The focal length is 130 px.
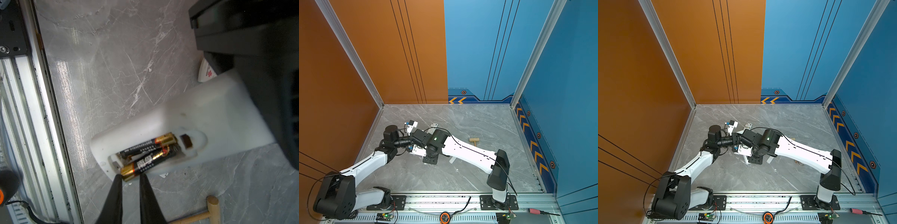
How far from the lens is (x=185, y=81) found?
0.965 ft

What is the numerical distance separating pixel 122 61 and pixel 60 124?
17.9 centimetres

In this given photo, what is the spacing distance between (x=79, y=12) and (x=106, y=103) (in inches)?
6.50

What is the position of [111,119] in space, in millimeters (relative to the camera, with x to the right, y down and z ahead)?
(-83, 15, 263)

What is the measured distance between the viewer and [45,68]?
0.217m

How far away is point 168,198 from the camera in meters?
0.338

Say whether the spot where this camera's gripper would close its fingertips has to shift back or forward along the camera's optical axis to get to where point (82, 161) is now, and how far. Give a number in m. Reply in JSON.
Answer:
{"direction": "forward", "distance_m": 0.167}

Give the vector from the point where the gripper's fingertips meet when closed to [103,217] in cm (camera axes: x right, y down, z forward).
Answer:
(-0.8, -0.2, -3.7)

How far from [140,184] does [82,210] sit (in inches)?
11.92

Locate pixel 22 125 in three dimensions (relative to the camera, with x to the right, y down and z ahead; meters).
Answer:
(-0.252, 0.026, 0.219)

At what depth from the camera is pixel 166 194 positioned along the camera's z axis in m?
0.334

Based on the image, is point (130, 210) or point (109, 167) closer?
point (109, 167)

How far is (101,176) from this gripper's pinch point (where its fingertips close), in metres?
0.227

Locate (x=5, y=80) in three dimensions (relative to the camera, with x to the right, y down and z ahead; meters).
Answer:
(-0.264, -0.055, 0.197)

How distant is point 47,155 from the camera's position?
9.50 inches

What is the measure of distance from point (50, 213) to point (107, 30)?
0.391m

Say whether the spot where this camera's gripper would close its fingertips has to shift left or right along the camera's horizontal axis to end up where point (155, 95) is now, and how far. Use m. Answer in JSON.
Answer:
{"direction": "right", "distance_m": 0.025}

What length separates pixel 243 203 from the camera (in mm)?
411

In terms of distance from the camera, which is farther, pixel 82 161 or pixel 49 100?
pixel 82 161

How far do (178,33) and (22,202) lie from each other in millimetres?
463

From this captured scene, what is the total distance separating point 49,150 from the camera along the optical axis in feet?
0.789

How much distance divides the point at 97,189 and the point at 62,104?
0.650 feet

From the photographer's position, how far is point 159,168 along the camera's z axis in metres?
0.093

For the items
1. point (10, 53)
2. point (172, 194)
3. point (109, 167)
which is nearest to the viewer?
point (109, 167)

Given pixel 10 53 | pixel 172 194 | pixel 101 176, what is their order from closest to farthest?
1. pixel 10 53
2. pixel 101 176
3. pixel 172 194

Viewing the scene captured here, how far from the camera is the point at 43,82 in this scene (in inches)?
8.54

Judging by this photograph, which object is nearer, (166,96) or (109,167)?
(109,167)
